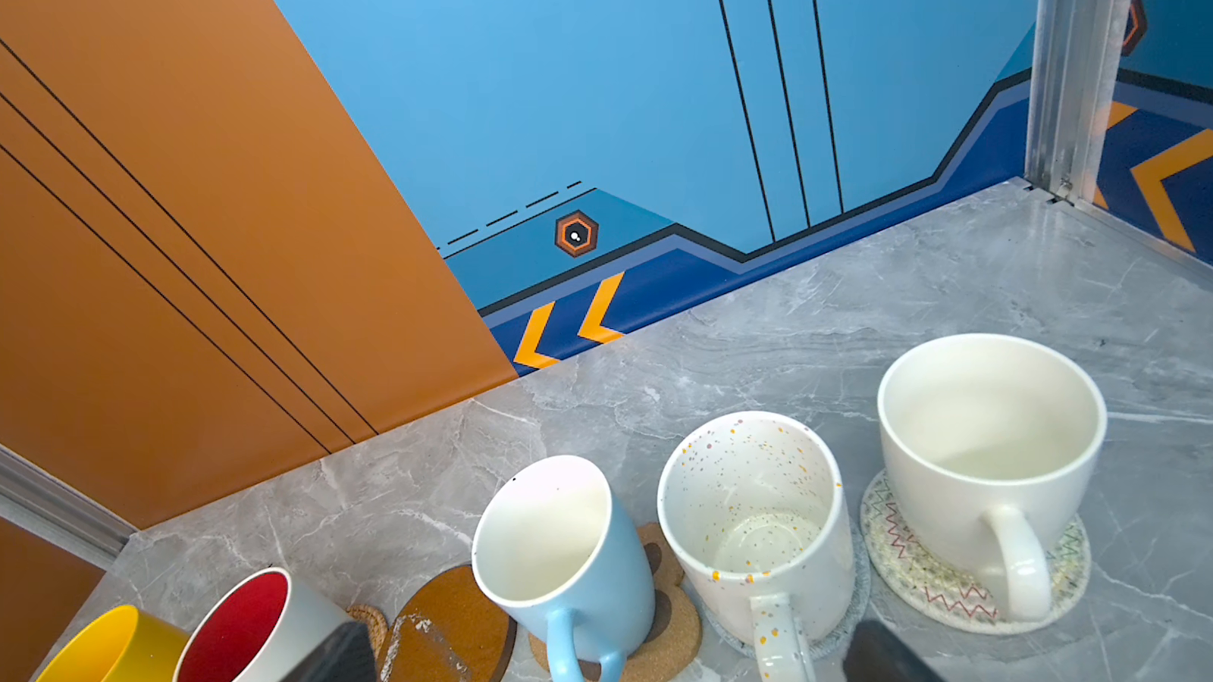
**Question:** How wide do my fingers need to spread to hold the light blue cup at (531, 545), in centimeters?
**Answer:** Something like 7.3 centimeters.

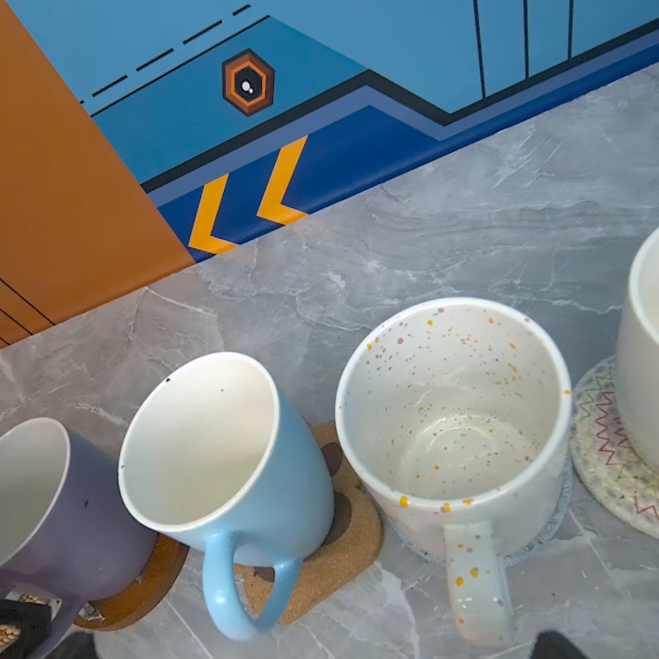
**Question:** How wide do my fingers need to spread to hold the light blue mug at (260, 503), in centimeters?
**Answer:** Something like 7.3 centimeters.

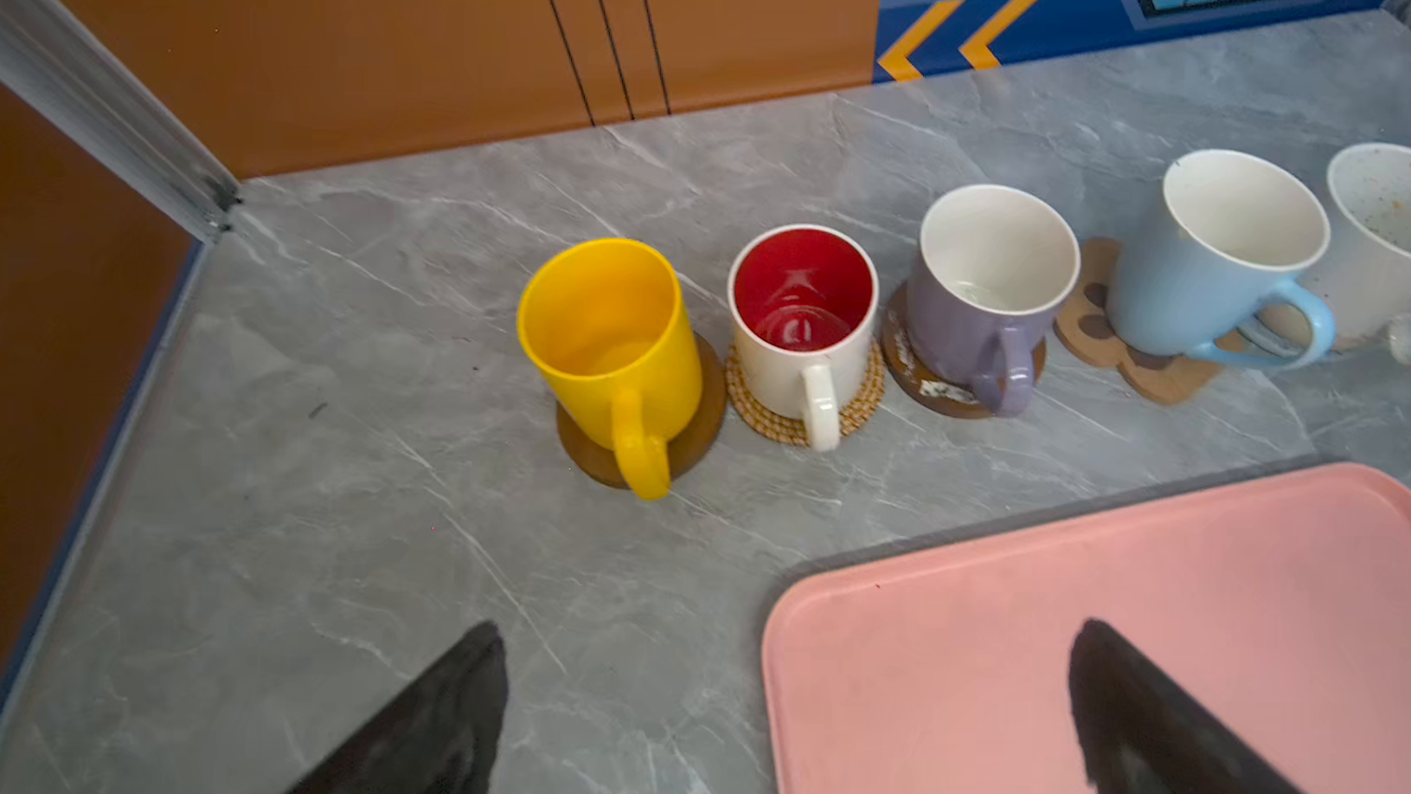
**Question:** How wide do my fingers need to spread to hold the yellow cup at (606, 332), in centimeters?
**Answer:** Something like 7.3 centimeters.

